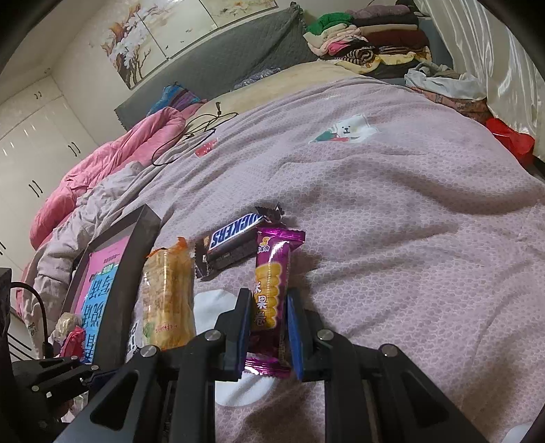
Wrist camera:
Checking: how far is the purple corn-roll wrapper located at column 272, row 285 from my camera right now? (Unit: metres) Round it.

0.11 metres

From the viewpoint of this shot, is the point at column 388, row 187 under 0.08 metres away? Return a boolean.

False

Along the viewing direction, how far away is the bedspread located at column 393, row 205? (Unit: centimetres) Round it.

13 centimetres

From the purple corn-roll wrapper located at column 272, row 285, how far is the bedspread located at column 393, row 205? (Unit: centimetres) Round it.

10 centimetres

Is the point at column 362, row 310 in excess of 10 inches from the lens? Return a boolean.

False

